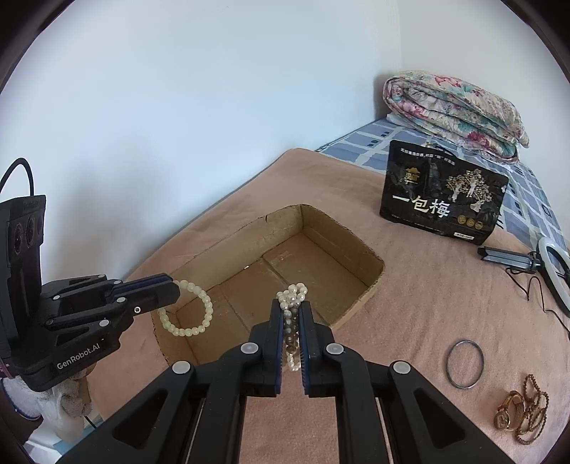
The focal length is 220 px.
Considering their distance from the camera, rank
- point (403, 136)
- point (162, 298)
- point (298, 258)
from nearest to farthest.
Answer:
point (162, 298) → point (298, 258) → point (403, 136)

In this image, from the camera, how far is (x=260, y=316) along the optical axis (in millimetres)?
272

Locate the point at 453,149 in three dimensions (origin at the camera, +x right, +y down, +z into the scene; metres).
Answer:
(0.703, -0.414, 0.656)

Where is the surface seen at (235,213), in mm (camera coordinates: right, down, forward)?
(-102, -68, 428)

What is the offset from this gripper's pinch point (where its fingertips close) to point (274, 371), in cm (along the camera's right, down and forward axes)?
(-0.6, 0.8, -5.9)

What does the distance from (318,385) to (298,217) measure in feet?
0.958

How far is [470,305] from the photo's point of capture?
0.240 m

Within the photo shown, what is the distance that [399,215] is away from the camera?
0.365 m

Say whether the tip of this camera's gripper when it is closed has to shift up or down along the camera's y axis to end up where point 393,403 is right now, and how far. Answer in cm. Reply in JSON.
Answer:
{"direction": "down", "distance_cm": 1.6}

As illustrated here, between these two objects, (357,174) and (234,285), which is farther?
(357,174)

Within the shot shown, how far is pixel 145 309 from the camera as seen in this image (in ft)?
0.422

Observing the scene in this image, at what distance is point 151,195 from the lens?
13.64 inches

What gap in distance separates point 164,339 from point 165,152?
0.315 m

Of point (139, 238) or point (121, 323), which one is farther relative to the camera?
point (139, 238)

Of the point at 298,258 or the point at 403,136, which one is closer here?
the point at 298,258

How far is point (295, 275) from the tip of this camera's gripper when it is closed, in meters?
0.179

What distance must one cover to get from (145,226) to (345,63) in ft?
2.652

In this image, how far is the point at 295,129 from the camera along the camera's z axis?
21.89 inches

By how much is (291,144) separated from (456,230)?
0.474 m

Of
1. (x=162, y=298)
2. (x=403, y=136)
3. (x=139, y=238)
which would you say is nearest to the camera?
(x=162, y=298)

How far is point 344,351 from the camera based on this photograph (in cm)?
7.8

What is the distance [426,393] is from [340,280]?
24.9 centimetres

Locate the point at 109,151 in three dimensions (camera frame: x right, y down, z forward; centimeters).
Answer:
(-29.0, -15.7, 24.4)

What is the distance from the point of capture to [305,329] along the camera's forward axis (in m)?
0.094

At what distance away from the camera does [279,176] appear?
1.655ft

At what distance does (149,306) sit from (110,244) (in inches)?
11.66

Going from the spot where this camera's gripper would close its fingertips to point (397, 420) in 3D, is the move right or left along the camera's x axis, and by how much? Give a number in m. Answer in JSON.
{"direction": "right", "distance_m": 0.034}
